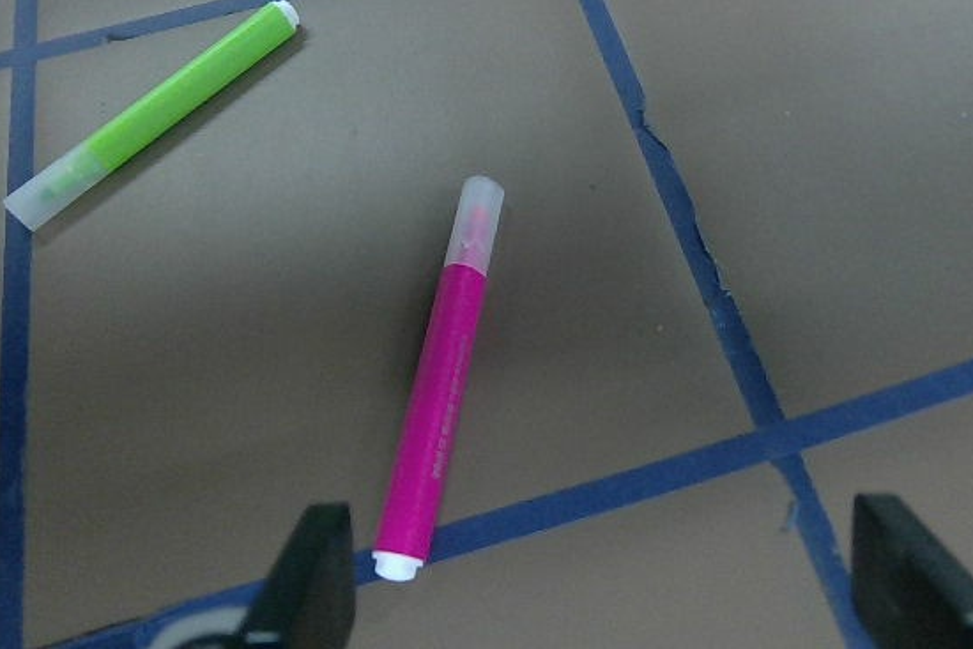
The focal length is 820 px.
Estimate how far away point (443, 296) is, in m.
0.277
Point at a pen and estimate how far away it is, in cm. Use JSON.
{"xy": [409, 520], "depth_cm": 24.2}
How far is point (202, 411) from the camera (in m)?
0.273
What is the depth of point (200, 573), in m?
0.249
